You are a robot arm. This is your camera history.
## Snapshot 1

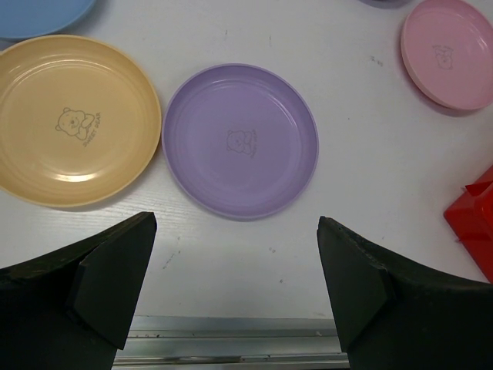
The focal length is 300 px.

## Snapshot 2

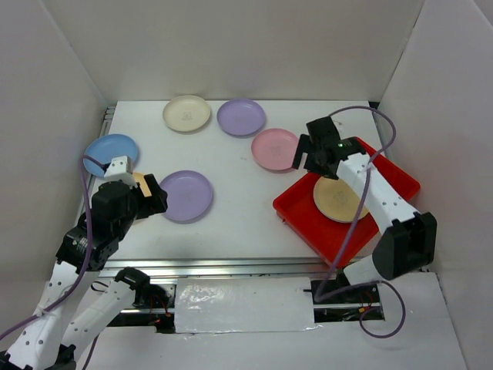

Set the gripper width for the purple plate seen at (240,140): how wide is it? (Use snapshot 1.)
I'd say 20.2 cm.
